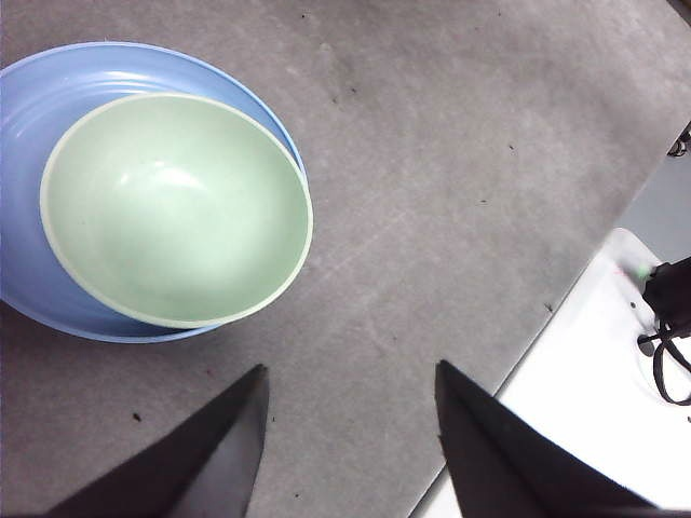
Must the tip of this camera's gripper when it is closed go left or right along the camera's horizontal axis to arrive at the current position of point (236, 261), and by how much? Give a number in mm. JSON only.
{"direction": "left", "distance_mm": 68}

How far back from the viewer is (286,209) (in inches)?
11.08

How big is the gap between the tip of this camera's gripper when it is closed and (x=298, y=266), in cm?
14.1

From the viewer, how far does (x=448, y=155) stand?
43.2 cm

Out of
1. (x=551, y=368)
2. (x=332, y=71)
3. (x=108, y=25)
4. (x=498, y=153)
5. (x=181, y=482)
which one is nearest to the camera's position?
(x=181, y=482)

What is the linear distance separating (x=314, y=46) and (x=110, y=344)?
0.286 metres

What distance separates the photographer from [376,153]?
399 millimetres

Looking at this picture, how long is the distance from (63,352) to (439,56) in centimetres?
40.7

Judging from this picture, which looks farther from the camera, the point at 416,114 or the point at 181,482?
the point at 416,114

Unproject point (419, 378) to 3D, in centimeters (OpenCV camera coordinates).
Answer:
(4.6, 8.2, 33.9)

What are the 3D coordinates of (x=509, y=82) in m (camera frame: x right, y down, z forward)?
(0.161, -0.183, 0.509)

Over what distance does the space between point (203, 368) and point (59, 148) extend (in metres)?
0.138

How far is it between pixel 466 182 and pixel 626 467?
10.17 inches

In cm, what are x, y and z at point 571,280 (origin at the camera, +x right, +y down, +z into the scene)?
(19.2, 1.8, 43.4)

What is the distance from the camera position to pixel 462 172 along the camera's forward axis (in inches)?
16.99

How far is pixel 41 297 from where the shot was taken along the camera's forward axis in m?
0.243

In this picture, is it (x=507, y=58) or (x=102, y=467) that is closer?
(x=102, y=467)

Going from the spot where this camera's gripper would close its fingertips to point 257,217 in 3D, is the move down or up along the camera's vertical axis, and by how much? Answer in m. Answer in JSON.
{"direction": "up", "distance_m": 0.055}

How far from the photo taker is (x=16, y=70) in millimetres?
256

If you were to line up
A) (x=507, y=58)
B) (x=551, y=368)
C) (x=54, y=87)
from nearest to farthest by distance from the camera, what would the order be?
(x=54, y=87), (x=551, y=368), (x=507, y=58)

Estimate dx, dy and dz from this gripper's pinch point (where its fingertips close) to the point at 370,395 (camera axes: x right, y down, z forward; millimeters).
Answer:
(10, 59, 197)

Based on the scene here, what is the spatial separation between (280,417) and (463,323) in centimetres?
15.6

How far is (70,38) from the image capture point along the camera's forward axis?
0.334m

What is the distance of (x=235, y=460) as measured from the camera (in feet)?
0.316

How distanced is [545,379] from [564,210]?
17.1cm

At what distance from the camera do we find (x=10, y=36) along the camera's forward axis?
0.318 meters

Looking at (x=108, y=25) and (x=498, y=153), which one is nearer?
(x=108, y=25)
